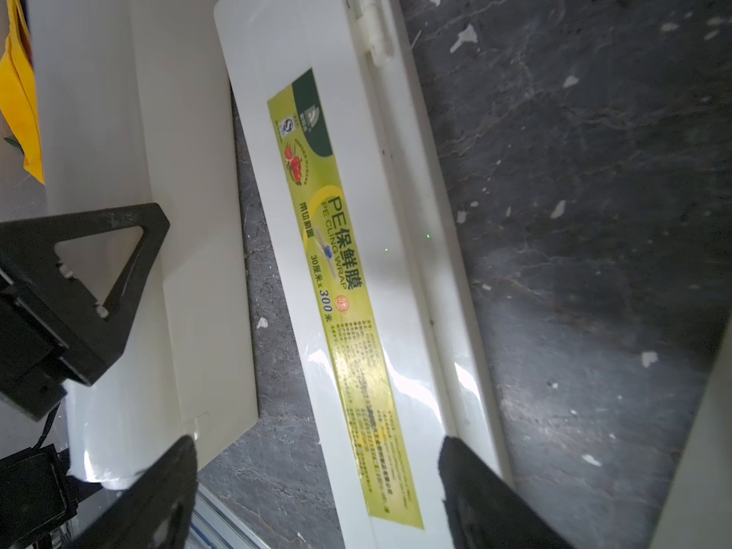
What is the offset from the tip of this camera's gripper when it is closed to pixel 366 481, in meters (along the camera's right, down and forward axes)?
(0.011, 0.052, 0.071)

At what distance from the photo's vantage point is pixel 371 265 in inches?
5.74

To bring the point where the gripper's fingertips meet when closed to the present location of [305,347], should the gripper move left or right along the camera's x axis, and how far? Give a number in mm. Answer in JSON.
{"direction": "left", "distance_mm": 23}

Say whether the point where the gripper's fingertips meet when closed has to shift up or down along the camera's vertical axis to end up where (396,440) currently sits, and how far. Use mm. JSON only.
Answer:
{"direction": "down", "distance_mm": 26}

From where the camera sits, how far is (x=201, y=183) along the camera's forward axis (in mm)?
188

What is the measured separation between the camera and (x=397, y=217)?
0.138m

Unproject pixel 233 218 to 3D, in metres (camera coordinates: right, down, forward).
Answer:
(-0.096, -0.038, 0.212)

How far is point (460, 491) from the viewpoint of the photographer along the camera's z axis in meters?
0.085

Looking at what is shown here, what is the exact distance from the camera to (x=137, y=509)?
6.0 cm

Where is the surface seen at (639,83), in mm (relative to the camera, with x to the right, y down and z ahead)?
(96, -63, 123)

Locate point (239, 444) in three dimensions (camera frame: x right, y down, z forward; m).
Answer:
(-0.116, 0.143, 0.266)

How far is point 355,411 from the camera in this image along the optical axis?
162 mm

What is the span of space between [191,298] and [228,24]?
0.146 meters

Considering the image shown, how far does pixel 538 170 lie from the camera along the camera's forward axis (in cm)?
14.0

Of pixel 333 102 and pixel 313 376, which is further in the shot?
pixel 313 376

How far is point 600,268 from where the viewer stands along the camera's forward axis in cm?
13.5

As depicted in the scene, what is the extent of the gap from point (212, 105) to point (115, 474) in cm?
21.0

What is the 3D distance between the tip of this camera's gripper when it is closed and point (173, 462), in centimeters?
4.4

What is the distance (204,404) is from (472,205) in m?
0.189

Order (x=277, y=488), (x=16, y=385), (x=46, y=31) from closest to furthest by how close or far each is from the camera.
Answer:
(x=16, y=385) < (x=46, y=31) < (x=277, y=488)

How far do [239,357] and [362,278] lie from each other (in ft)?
0.423

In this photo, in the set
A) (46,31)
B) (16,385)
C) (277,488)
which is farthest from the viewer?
(277,488)

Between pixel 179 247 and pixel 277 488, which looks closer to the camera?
pixel 179 247

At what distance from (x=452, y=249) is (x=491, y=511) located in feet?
0.318

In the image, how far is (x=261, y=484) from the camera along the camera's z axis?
0.259 meters

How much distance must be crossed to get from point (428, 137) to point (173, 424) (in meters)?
0.197
